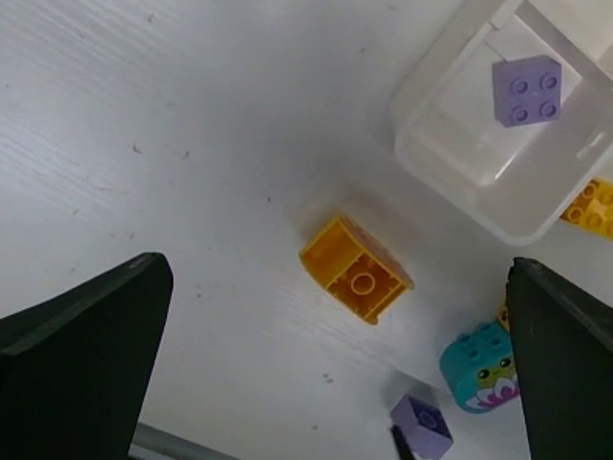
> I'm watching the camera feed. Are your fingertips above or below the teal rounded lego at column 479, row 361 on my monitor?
Above.
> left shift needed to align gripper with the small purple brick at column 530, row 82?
No.
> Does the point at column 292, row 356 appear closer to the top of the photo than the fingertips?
No.
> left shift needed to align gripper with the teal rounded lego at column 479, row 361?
No.
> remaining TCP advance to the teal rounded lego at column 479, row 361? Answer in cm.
About 8.1 centimetres.
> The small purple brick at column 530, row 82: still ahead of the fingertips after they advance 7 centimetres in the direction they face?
Yes.
